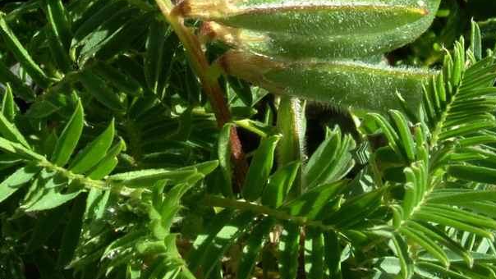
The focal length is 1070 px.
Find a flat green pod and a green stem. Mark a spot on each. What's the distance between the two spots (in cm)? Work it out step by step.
Flat green pod: pixel (332, 23), depth ≈ 12.7 cm
Green stem: pixel (199, 68), depth ≈ 13.4 cm
Offset across the image ≈ 1.8 cm
Depth offset = 13.4 - 12.7 = 0.7 cm
Distance = √(offset across the image² + depth offset²) = √(1.8² + 0.7²) = 1.9 cm
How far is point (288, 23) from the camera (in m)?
0.127
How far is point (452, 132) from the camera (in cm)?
12.7
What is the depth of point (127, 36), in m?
0.140
